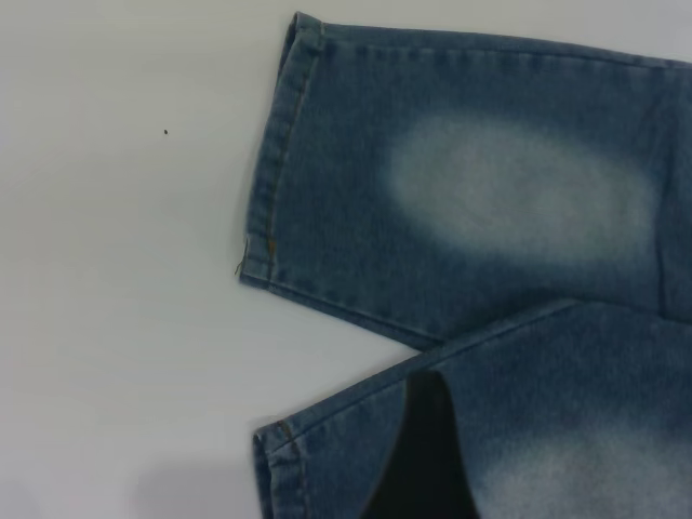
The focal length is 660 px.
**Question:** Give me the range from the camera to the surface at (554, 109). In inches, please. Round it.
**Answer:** 16 in

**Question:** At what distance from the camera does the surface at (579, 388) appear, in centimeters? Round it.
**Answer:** 34 cm

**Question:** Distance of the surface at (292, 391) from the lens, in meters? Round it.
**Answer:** 0.33 m

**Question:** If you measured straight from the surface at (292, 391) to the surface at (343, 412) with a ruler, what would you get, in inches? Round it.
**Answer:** 1 in

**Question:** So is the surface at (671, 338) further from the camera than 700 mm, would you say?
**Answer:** No

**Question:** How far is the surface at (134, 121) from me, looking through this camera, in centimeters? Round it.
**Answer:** 38 cm

